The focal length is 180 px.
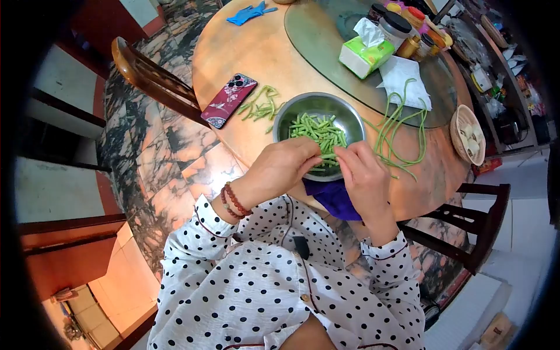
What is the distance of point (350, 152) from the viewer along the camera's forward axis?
10.61 inches

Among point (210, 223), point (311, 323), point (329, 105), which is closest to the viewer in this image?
point (311, 323)

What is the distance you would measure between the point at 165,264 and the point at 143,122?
5.078ft

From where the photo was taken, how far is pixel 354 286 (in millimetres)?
265

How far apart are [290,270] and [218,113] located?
0.401 m

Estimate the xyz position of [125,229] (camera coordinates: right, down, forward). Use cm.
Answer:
(-146.9, 40.7, 106.3)

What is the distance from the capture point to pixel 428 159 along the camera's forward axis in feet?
1.425

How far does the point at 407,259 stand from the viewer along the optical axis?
280 millimetres

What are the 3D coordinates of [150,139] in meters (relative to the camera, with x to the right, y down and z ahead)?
(-1.137, -0.362, 1.111)

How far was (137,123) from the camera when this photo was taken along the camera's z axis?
3.639 ft

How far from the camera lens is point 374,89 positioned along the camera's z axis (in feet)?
1.388

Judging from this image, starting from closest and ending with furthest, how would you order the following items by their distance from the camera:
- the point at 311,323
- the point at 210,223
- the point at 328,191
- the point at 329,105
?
the point at 311,323
the point at 210,223
the point at 328,191
the point at 329,105

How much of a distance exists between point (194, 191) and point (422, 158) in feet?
4.186

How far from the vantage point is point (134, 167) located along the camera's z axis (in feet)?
3.571

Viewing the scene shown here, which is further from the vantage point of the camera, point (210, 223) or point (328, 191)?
point (328, 191)

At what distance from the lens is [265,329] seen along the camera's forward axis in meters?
0.162

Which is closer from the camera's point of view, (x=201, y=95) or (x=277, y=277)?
(x=277, y=277)

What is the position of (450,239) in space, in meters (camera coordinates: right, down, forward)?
(1.589, 0.544, 1.159)

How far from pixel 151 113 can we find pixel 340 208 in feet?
5.431

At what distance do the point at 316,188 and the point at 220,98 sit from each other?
339mm

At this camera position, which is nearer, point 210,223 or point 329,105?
point 210,223

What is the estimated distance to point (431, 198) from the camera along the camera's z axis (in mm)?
436

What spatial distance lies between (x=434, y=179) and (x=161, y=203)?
1580 mm
